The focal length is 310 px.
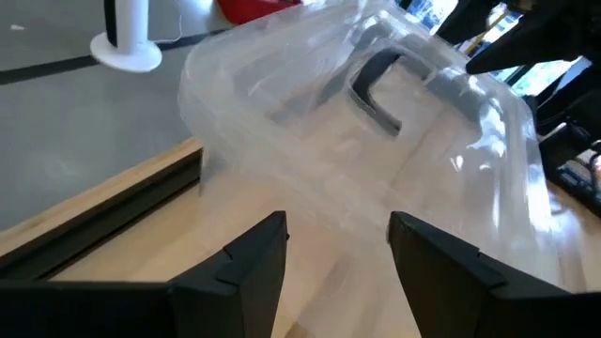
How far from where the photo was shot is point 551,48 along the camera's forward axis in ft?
0.78

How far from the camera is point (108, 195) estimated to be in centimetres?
22.7

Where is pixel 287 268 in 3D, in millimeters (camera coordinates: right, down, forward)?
(-13, 83, 262)

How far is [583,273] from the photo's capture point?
1.462ft

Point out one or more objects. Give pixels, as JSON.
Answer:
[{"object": "box", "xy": [377, 122]}]

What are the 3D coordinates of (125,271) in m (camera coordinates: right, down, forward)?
(-0.124, 0.070, 0.210)

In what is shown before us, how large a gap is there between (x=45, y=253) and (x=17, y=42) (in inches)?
54.76

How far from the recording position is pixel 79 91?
1095 millimetres

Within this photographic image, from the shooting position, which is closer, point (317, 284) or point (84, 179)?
point (317, 284)

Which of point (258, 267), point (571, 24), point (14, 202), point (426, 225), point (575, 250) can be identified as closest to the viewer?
point (258, 267)

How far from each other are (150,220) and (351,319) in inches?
7.29

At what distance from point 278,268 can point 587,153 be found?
2.486 feet

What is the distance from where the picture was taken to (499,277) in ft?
0.20

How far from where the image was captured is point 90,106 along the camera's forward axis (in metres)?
1.07

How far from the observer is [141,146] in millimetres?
1059

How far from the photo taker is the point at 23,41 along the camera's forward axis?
3.715 feet

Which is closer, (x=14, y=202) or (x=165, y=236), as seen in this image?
(x=165, y=236)

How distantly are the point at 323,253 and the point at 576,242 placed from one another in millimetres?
479
